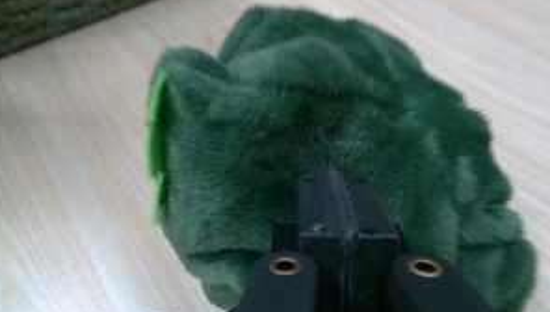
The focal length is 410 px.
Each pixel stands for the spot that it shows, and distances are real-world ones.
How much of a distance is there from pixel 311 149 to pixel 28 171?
201 mm

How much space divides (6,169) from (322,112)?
216 millimetres

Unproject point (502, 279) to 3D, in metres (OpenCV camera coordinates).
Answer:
(0.064, 0.035, 0.109)

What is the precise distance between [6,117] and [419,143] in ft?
0.870

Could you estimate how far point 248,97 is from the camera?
95mm

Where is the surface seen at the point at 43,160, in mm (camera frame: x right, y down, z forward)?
(-134, 3, 238)

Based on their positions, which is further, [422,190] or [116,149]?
[116,149]

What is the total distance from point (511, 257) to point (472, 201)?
2.2 centimetres

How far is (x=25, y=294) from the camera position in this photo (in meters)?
0.186

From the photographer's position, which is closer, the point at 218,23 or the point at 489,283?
the point at 489,283

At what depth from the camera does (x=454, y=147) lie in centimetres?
11.2

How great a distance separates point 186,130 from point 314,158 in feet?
0.104

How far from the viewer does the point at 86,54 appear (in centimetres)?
30.0

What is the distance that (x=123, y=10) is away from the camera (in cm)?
33.2

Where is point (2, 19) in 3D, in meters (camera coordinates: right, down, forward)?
(-0.191, -0.096, 0.294)

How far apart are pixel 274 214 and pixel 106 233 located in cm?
13.4

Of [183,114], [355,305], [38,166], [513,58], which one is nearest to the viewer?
[355,305]

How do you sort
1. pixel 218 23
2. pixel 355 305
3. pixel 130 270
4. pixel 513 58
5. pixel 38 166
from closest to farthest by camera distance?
pixel 355 305
pixel 130 270
pixel 38 166
pixel 513 58
pixel 218 23

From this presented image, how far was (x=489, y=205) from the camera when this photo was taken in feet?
0.378

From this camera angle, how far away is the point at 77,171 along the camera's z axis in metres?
0.230

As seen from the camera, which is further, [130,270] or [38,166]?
[38,166]

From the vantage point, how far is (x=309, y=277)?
65mm

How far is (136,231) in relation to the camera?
0.662 feet
